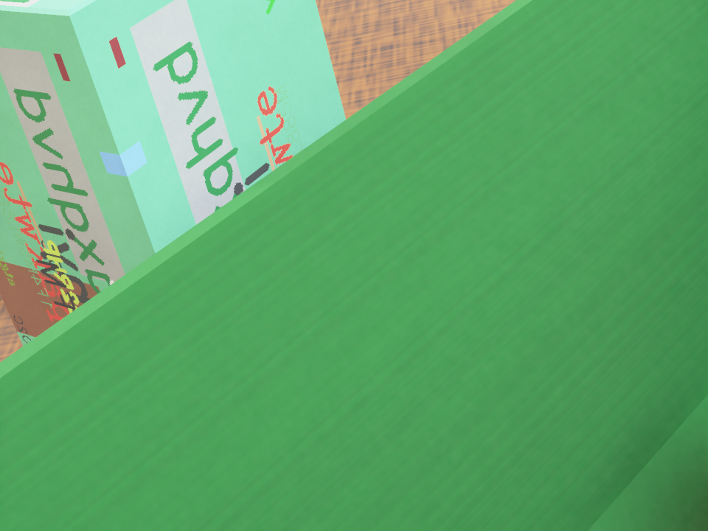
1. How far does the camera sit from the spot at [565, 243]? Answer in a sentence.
I'd say 36.4 cm.
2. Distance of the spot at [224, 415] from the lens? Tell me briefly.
28.2 cm or so.
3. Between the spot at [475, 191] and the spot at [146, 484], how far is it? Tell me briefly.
11.2 cm or so.
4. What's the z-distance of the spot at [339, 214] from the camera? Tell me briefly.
29.5 cm.
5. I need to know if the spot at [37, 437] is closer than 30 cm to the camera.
Yes
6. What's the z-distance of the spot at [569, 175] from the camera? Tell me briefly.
35.8 cm from the camera.
